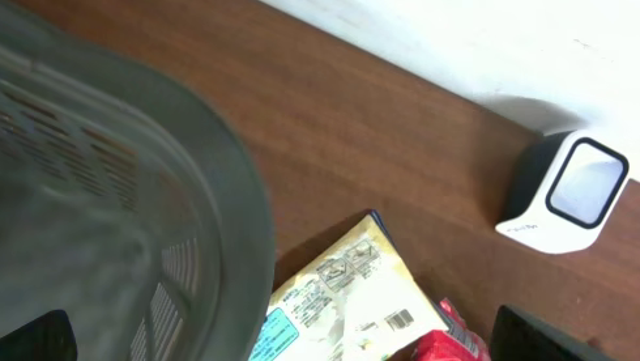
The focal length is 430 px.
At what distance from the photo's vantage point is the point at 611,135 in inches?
20.51

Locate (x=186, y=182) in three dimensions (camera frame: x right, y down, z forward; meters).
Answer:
(-0.047, 0.001, 0.146)

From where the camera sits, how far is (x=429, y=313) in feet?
1.40

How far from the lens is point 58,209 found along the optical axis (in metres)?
0.35

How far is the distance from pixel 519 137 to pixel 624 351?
11.41 inches

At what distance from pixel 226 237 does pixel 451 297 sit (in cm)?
40.1

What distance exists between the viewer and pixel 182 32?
17.12 inches

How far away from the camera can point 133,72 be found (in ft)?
0.47

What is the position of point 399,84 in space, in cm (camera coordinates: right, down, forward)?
(9.1, -11.3, 50.7)

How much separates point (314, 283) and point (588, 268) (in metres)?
0.36

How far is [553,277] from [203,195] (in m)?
0.51

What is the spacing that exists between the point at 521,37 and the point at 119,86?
1.273 ft

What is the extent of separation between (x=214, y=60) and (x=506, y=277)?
0.41 metres

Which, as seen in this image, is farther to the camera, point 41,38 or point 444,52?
point 444,52

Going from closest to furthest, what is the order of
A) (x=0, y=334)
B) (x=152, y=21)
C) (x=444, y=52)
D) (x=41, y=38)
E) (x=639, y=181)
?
1. (x=41, y=38)
2. (x=0, y=334)
3. (x=152, y=21)
4. (x=444, y=52)
5. (x=639, y=181)

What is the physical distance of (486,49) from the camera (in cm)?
44.3

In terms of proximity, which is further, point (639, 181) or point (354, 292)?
point (639, 181)

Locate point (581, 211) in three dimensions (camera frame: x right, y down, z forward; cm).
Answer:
(27.5, 3.3, 46.8)

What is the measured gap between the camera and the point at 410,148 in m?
0.50

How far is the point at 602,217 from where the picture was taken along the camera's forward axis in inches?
18.57

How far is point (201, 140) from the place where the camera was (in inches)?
5.68

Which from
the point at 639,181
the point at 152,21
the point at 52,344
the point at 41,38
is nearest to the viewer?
the point at 52,344

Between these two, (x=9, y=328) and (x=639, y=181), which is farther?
(x=639, y=181)
